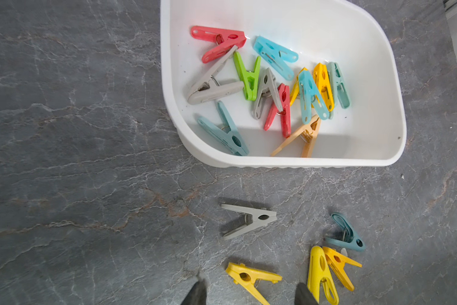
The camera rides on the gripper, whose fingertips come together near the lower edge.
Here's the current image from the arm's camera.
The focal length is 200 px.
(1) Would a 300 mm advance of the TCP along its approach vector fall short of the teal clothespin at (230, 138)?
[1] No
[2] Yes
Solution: 1
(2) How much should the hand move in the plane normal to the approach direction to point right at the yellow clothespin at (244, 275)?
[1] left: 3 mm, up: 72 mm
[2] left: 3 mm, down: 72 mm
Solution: 2
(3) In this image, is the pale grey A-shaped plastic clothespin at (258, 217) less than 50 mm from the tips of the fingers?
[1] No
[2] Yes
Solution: 1
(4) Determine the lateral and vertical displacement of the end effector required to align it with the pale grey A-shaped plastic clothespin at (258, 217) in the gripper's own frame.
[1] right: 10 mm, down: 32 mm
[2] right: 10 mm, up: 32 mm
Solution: 1
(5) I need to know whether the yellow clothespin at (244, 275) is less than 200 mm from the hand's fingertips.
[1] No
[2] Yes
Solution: 2
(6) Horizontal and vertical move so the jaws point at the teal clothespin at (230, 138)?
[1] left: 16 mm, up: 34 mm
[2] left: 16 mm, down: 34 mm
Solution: 1
